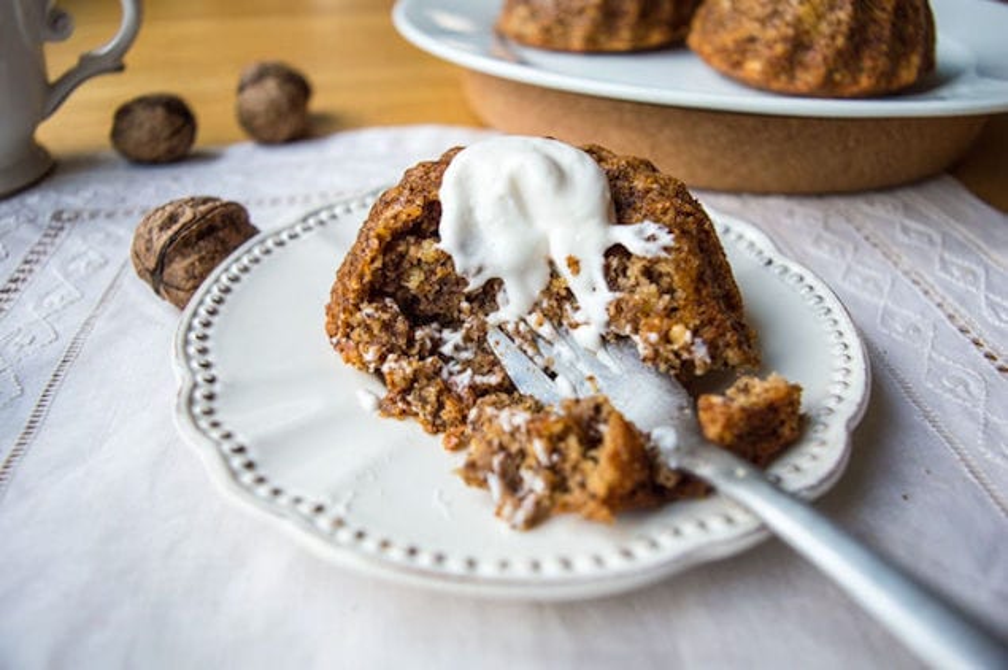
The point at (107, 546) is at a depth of 322 mm.
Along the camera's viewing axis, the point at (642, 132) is 477 mm out.
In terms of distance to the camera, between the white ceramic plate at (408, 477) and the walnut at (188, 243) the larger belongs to the walnut.
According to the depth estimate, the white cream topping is 348 mm from the camera.
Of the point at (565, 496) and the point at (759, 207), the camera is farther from the point at (759, 207).
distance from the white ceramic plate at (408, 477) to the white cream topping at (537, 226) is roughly 72 mm
